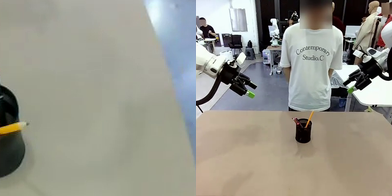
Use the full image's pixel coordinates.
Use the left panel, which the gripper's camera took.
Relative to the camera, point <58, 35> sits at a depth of 0.603 metres.
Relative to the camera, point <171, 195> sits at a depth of 0.450 metres.
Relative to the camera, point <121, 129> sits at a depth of 0.503 metres.
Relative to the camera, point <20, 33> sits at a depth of 0.598 metres.
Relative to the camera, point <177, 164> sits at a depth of 0.479 metres.
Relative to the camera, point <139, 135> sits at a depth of 0.500 metres.
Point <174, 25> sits 2.128 metres from the camera.
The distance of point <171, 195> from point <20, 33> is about 0.364 metres.
